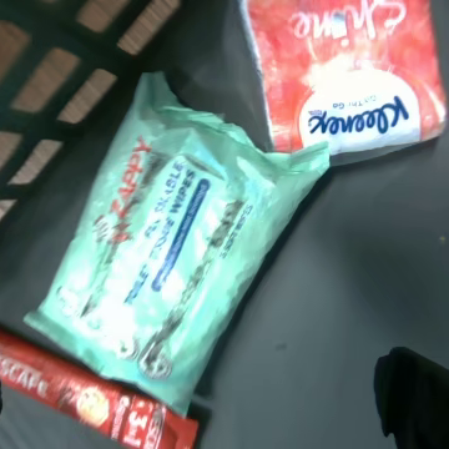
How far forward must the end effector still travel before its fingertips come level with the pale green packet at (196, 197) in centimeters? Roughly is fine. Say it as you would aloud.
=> six centimetres
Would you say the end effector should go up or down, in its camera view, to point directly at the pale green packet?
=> up
